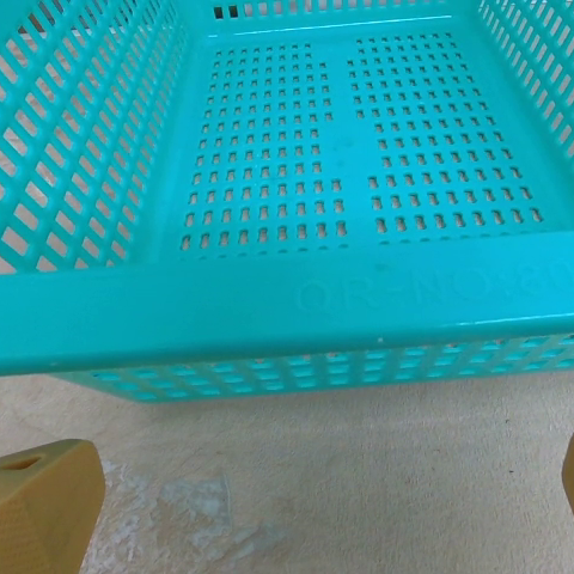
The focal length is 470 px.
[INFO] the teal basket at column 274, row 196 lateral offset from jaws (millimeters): left by 27
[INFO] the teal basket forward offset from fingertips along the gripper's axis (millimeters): 158
